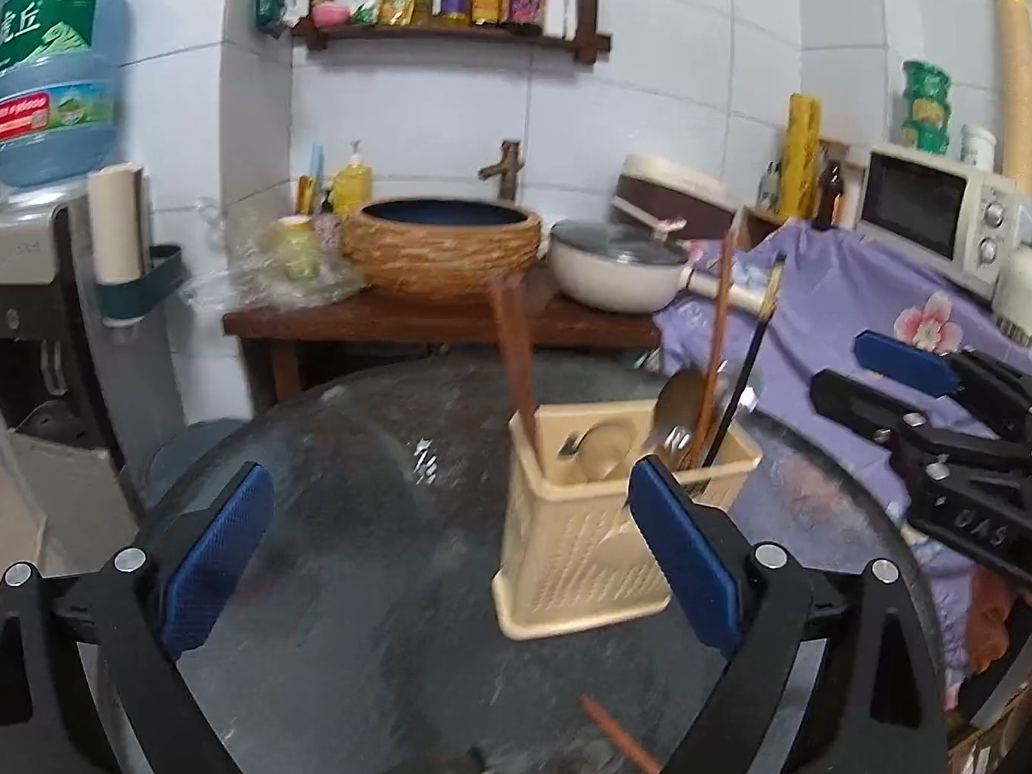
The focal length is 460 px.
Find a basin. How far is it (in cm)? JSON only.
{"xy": [413, 247], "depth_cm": 75.5}
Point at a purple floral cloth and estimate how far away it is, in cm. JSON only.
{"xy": [844, 285], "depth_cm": 74.6}
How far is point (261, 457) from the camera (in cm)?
43.5
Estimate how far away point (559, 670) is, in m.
0.25
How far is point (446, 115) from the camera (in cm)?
105.7
